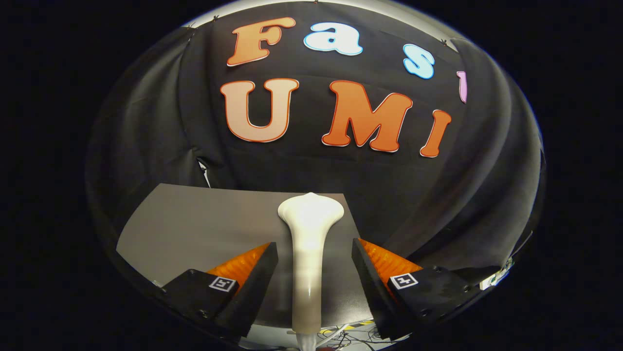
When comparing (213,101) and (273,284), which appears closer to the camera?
(273,284)

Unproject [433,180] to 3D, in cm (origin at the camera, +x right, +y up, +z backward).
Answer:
(70.4, -1.6, -73.9)

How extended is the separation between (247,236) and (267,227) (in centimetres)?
3.9

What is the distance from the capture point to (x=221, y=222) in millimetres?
227

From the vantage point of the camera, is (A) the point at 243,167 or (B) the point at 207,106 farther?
(A) the point at 243,167

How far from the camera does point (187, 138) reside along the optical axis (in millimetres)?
549

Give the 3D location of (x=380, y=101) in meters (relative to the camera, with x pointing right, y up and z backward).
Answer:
(0.271, 0.369, -0.538)

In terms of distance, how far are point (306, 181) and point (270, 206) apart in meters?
0.507

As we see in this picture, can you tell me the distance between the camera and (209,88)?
469 millimetres

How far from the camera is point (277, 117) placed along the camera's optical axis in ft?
1.987

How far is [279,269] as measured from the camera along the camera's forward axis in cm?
17.6

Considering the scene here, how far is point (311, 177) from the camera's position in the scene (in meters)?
0.772

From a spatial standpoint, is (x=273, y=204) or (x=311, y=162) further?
(x=311, y=162)

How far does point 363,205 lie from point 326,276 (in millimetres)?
722

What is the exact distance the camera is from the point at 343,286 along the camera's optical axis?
0.157 m

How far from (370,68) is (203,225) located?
78.3 cm

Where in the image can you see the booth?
(146, 136)

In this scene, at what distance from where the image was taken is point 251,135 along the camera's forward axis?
2.148 feet
